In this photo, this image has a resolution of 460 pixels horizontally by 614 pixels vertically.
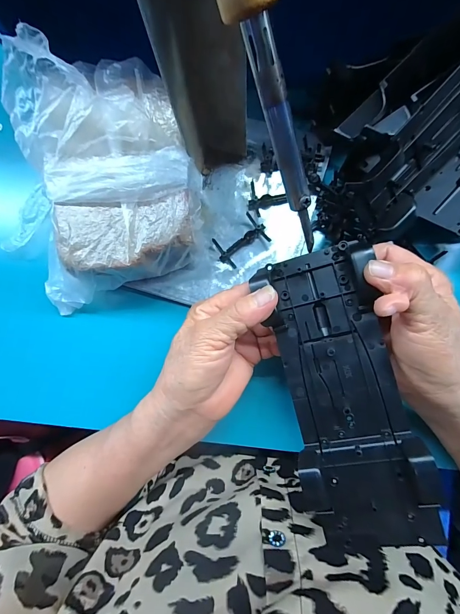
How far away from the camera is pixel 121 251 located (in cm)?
24.7

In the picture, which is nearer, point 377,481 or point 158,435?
point 377,481

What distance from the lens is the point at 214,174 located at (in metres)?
0.31

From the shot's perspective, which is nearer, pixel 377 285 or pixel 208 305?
pixel 377 285

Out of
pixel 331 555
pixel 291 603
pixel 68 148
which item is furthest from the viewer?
pixel 68 148

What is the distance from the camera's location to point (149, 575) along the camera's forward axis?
20.1cm

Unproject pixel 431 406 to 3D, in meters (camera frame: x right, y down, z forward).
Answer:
(0.137, 0.067, 0.208)

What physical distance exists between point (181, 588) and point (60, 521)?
11.0cm

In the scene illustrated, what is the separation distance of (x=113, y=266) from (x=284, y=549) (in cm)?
24.6

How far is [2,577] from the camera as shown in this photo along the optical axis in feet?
0.67

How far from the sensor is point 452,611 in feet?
0.55

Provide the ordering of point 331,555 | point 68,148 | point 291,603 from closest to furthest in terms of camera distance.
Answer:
point 291,603 → point 331,555 → point 68,148

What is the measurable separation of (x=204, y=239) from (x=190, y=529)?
9.54 inches

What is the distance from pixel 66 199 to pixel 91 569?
0.893 ft

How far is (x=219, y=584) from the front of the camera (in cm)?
19.5

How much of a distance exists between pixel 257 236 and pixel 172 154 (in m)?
0.10

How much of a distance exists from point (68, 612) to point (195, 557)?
0.259 ft

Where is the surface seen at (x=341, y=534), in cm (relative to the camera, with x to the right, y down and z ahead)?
(7.5, 15.3, 20.5)

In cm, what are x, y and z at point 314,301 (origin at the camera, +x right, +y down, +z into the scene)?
(5.9, -0.4, 21.4)

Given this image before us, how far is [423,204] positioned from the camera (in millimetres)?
266

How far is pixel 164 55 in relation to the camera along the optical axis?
0.17m

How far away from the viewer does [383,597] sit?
0.17 m
